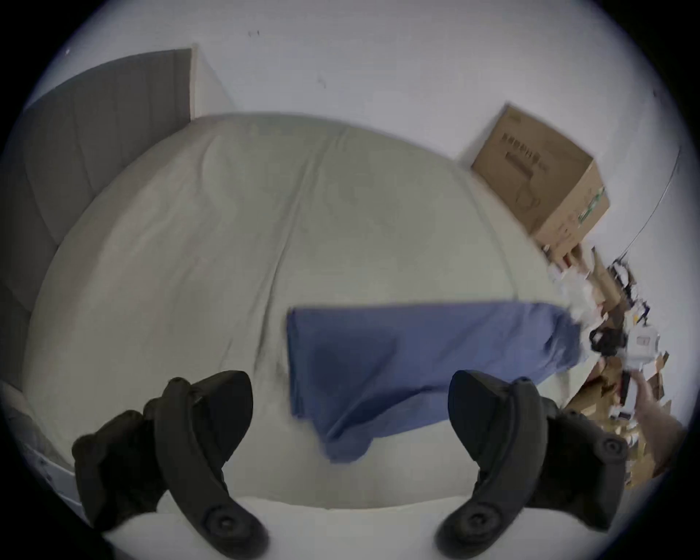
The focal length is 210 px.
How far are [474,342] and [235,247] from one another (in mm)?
350

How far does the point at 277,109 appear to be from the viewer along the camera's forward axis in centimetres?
67.7

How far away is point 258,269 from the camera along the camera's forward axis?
9.14 inches

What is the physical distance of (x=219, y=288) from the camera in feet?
0.668

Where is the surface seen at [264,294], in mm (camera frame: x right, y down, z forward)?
(-95, 15, 218)

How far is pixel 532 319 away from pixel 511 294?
77 mm

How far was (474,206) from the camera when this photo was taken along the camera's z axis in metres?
0.566

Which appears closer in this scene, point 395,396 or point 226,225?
point 395,396

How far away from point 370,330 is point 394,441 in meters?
0.124

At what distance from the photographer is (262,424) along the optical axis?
145mm

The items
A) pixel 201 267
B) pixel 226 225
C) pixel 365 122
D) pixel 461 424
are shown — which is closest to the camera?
pixel 461 424

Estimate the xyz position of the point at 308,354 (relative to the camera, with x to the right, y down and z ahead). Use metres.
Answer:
(-0.040, 0.072, 0.193)

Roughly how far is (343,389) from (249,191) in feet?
1.090

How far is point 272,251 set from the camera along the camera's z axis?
9.93 inches

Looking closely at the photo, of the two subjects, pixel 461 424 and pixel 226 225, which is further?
pixel 226 225

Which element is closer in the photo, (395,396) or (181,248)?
(395,396)

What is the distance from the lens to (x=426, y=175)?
0.585 m

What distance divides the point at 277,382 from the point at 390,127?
1091 mm

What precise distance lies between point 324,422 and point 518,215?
1.080 metres

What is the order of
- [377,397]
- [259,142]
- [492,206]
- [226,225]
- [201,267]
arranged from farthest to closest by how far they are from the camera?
[492,206] > [259,142] > [226,225] > [201,267] > [377,397]

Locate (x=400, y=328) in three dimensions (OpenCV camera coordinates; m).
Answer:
(0.059, 0.056, 0.236)

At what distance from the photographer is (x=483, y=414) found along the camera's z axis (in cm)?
5.6

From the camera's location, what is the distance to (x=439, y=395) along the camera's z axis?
19.7 centimetres
